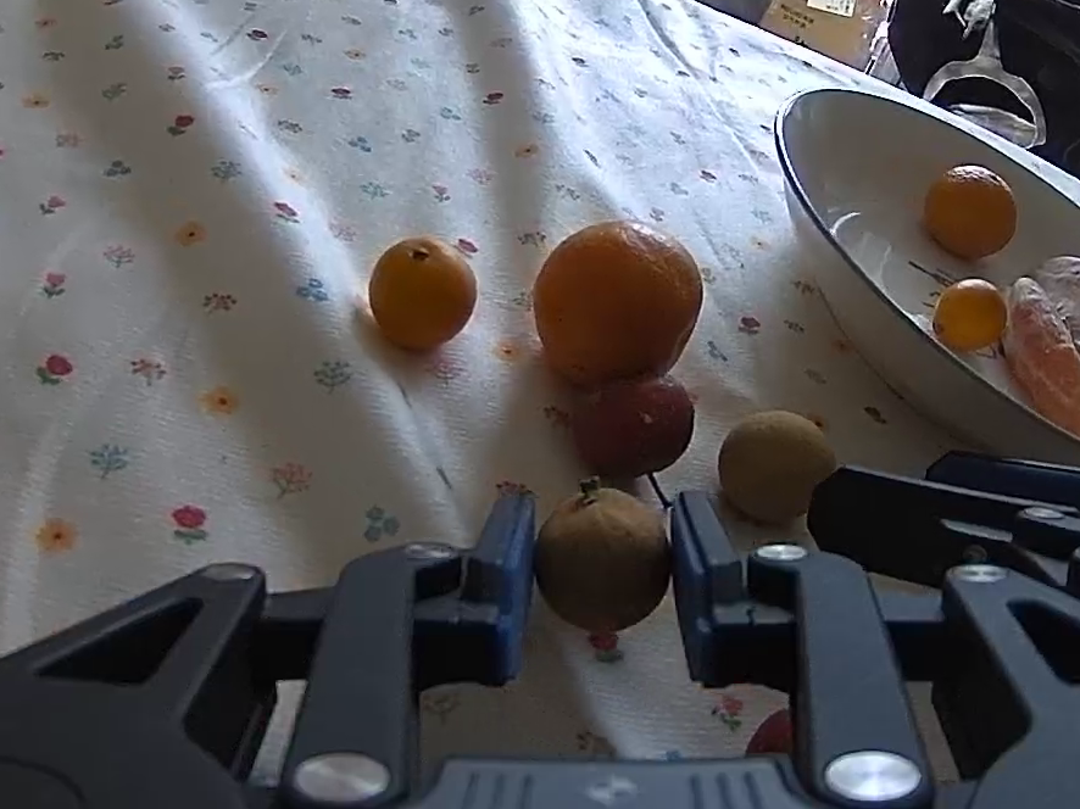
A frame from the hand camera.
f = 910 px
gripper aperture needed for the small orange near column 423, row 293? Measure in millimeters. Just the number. 25
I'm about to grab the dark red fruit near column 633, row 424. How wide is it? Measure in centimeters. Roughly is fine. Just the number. 3
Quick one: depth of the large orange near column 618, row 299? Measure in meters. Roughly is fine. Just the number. 0.20
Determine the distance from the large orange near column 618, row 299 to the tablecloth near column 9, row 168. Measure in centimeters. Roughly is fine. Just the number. 16
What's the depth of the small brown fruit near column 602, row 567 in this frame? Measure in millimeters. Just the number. 128
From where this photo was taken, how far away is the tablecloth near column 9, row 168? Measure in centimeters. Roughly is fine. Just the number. 20
